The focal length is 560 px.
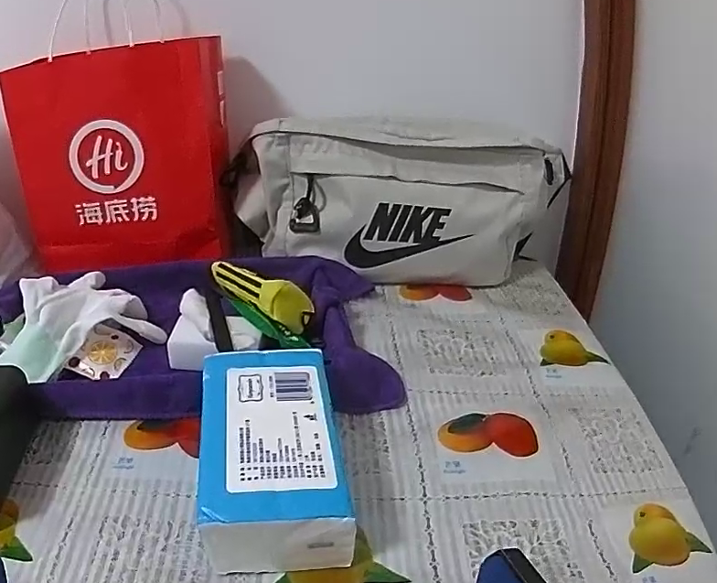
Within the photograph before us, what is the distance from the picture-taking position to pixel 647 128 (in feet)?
2.112

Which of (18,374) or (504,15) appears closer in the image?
(18,374)

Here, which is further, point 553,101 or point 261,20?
point 553,101

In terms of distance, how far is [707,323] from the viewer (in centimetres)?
55.2

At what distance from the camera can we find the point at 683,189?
586mm

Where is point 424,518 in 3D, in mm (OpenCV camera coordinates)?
(49, 151, 359)

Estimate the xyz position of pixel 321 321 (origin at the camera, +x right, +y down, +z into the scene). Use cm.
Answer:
(-3.4, 2.8, 51.9)

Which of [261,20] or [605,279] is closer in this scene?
[261,20]

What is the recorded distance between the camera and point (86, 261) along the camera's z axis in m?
0.608

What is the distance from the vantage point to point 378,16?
2.125 ft

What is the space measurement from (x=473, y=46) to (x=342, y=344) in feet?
1.486

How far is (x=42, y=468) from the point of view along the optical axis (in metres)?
0.364

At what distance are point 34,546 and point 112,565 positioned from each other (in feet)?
0.198

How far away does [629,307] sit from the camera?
2.346 feet

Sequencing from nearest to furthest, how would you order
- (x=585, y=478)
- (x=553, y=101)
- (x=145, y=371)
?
(x=585, y=478) → (x=145, y=371) → (x=553, y=101)

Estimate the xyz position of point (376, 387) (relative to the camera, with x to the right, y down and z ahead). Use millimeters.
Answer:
(15, 78, 456)

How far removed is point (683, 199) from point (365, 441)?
0.481 m

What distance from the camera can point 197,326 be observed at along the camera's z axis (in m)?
0.479

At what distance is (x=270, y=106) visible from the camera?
2.234ft

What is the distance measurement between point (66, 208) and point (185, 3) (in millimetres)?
290

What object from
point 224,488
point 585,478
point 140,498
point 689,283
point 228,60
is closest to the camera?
point 224,488

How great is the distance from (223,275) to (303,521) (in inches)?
11.42

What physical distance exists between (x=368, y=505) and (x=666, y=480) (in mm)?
258
